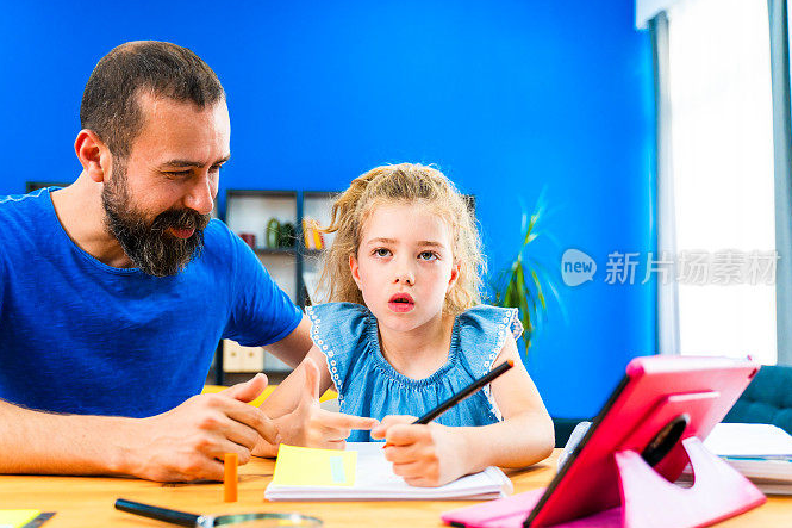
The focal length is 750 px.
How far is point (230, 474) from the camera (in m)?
0.857
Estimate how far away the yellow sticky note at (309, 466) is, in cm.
96.2
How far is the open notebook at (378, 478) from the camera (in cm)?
91.6
